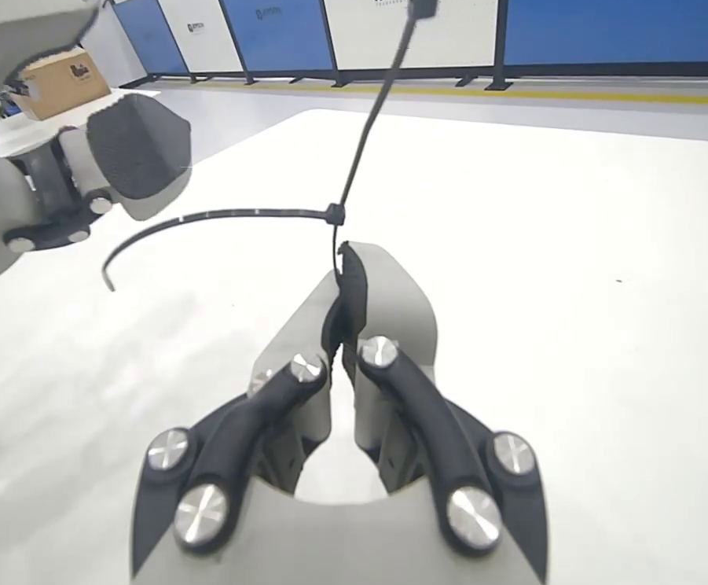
How far is the spot at (458, 90) from where the picture was taken?
Answer: roughly 2.18 metres
How far is the spot at (296, 367) from where the picture was taken?
Answer: roughly 0.08 metres
How far is the spot at (498, 84) from where the picture was taken?
Answer: roughly 2.11 metres
How far is the spot at (313, 94) from where the picture was taken?
Answer: roughly 2.69 metres
How far is the spot at (331, 95) from where the picture was taken?
Answer: roughly 2.58 metres
How far is the spot at (464, 312) from where the picture was taken?
Answer: roughly 0.24 metres
what is distance of the spot at (51, 100) to the camera
Answer: roughly 1.37 metres
